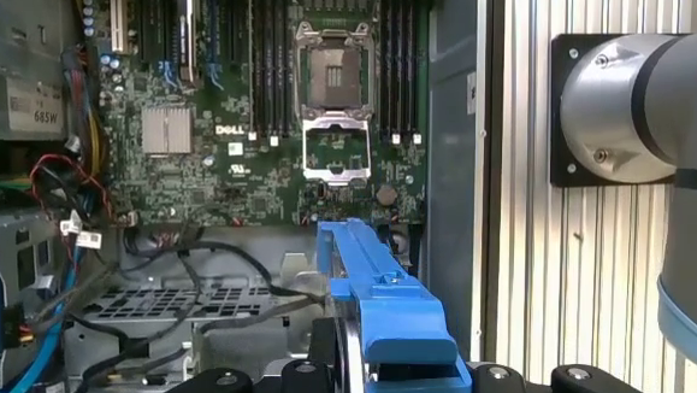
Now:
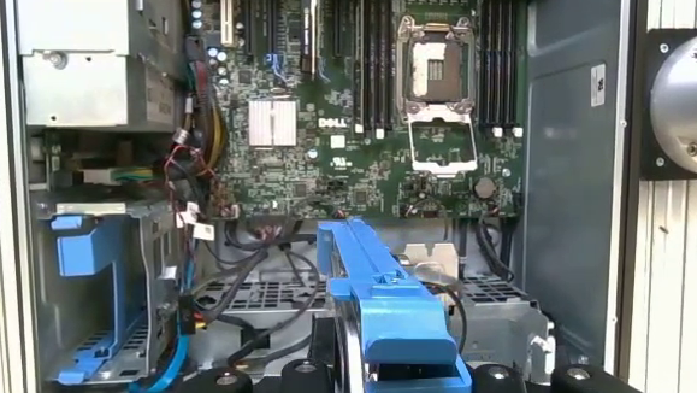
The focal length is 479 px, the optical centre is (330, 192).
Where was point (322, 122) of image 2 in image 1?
[219, 129]
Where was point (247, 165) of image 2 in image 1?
[144, 173]
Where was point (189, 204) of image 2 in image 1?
[73, 212]
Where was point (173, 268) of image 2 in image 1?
[50, 277]
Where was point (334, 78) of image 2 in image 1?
[228, 86]
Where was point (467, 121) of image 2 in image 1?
[365, 127]
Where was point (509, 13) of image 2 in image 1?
[410, 19]
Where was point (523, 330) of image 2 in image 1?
hidden
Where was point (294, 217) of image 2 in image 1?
[193, 224]
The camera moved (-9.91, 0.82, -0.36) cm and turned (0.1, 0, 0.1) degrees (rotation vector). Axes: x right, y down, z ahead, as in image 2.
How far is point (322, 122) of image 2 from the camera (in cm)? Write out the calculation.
In image 1: (219, 129)
Lens distortion: small
Without the rotation = (219, 129) rotated by (-0.1, 0, -0.1) degrees = (219, 130)
Disparity in x = 219 - 322 = -103 px
Pixels from centre = 219 - 330 = -111 px
Depth = (focal length × move right - pixels from centre × move ahead) / disparity = (479 × (-9.91) - (-111) × (-0.36)) / (-103) = (-4746.89 - 39.96) / (-103) = -4786.85 / (-103) = 46.5 cm
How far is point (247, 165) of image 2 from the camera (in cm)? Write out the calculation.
In image 1: (144, 173)
Lens distortion: small
Without the rotation = (144, 173) rotated by (-0.1, 0, -0.1) degrees = (144, 174)
Disparity in x = 144 - 247 = -103 px
Pixels from centre = 144 - 330 = -186 px
Depth = (focal length × move right - pixels from centre × move ahead) / disparity = (479 × (-9.91) - (-186) × (-0.36)) / (-103) = (-4746.89 - 66.96) / (-103) = -4813.85 / (-103) = 46.7 cm
